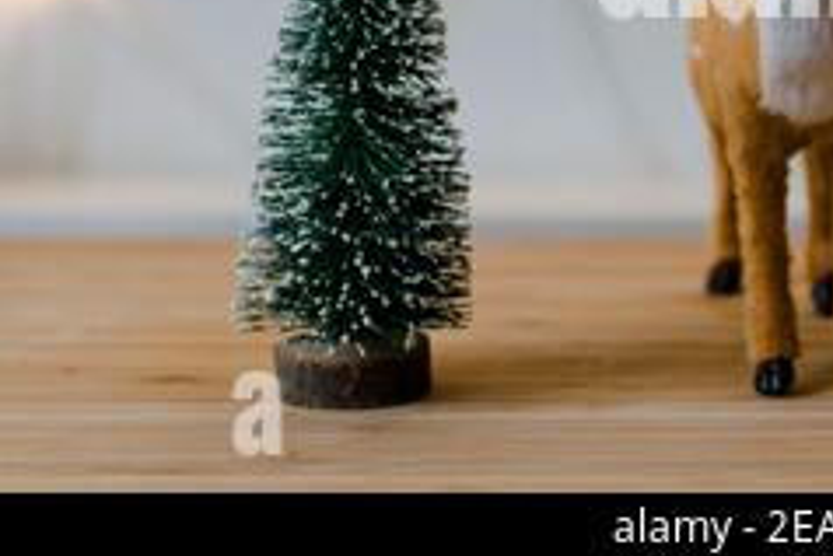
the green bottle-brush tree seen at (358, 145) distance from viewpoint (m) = 0.668
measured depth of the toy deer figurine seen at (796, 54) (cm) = 67.8
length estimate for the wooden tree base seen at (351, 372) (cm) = 3.5
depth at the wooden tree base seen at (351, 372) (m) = 0.657
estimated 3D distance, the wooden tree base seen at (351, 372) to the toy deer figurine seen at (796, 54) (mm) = 128
